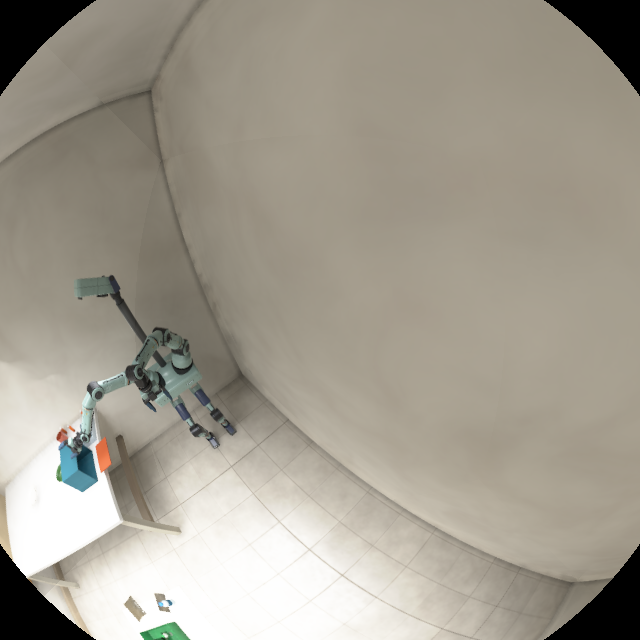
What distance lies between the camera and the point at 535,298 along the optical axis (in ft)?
0.780

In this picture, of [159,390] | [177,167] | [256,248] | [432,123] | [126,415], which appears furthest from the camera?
[126,415]

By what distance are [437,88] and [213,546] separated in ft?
7.605

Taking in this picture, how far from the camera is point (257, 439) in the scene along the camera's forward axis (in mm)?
1751

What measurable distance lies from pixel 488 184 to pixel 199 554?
90.99 inches

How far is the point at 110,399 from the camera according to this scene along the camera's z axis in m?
1.283

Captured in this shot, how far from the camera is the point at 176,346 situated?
1172 mm

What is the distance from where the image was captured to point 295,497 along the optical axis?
136.1 cm

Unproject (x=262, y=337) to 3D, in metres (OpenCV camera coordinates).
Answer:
(-0.290, 0.088, 1.160)

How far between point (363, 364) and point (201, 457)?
5.994 ft

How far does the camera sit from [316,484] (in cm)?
143.4

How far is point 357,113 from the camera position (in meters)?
0.273

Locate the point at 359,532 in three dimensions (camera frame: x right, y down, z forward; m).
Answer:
(0.266, 1.434, 1.115)

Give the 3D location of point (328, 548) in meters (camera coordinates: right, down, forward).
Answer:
(0.057, 1.521, 1.041)

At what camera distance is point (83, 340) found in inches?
40.33

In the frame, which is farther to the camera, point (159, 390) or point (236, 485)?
point (236, 485)

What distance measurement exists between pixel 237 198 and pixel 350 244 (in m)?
0.448

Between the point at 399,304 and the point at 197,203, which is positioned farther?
the point at 197,203

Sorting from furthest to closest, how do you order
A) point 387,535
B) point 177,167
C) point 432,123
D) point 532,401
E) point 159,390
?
point 387,535 → point 177,167 → point 159,390 → point 532,401 → point 432,123

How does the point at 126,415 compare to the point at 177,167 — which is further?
the point at 126,415

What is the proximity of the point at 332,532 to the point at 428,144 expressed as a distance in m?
1.908

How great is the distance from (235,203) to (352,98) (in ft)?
1.749

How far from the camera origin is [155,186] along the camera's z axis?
1.069m
